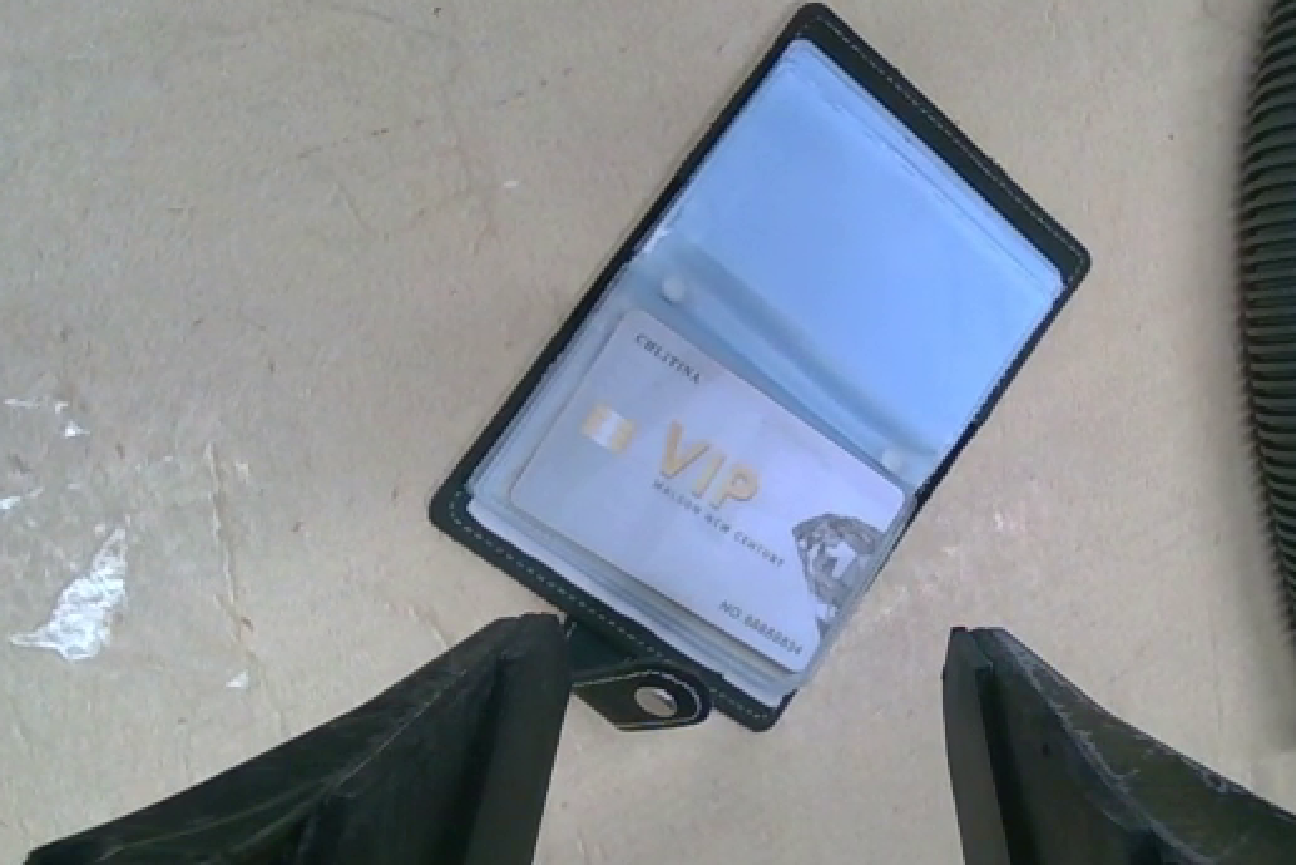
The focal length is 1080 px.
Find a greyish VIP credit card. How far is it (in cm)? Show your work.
Position in the image: (678, 477)
Edges: (569, 401), (855, 592)
Size in the image = sqrt((855 - 569)^2 + (592 - 401)^2) = 344 px
Physical size ≈ 8.7 cm
Depth = focal length * physical size / size in the image = 1080 * 8.7 / 344 = 27.3 cm
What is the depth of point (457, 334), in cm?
25.4
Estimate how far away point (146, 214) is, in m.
0.230
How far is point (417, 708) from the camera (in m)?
0.104
